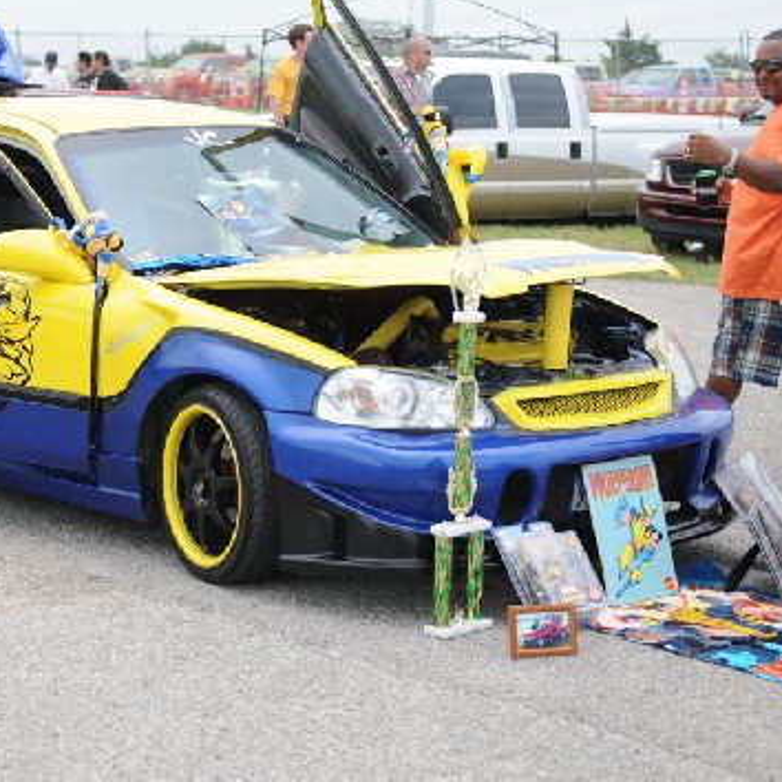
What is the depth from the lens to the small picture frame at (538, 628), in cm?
525.8
